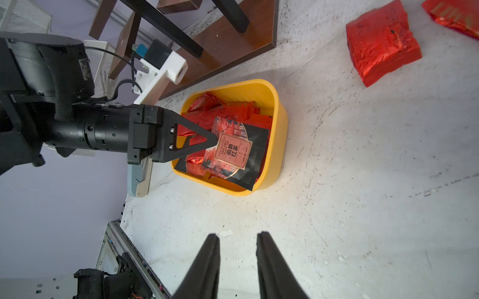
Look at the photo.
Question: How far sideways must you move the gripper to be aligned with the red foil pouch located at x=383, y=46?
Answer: Right 166 millimeters

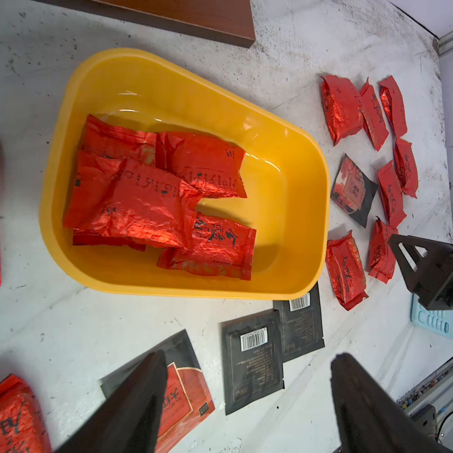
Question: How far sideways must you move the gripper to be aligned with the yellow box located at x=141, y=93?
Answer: Left 95 millimeters

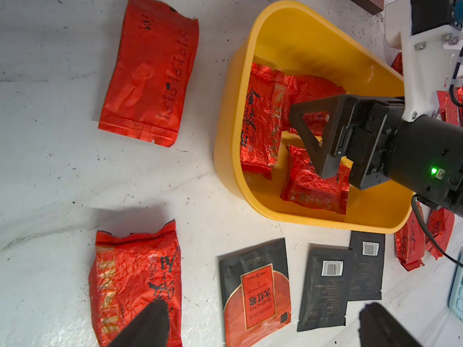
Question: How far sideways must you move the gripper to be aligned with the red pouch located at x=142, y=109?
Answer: Left 94 millimeters

